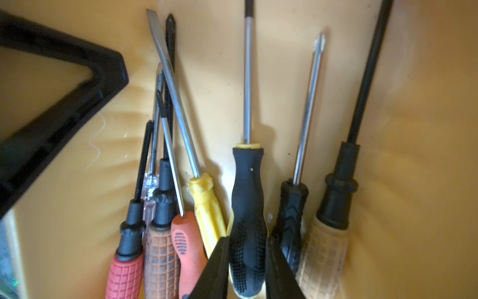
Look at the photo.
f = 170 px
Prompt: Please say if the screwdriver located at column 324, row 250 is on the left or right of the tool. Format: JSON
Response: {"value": "right"}

